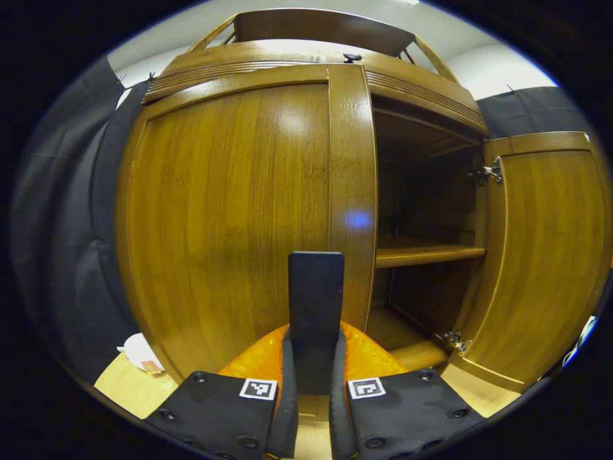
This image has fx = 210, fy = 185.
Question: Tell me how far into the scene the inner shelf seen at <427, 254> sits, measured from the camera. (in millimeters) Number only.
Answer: 237

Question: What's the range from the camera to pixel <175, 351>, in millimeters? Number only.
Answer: 204

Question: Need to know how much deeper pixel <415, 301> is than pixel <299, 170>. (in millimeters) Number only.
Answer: 303

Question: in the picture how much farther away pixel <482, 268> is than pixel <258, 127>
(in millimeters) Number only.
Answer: 97

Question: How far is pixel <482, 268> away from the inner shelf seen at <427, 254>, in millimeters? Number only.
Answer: 170

